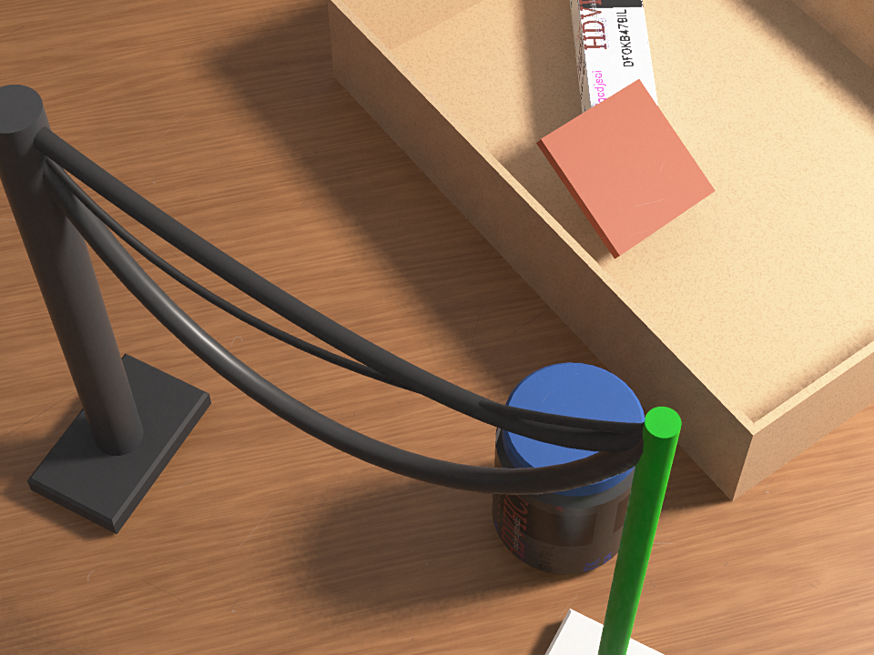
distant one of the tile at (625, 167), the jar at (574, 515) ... The tile
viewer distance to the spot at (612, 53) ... 1051 millimeters
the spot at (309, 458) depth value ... 933 millimeters
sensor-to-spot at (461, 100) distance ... 1080 millimeters
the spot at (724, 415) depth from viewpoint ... 870 millimeters
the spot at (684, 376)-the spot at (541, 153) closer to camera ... The spot at (684, 376)
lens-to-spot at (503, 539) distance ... 891 millimeters
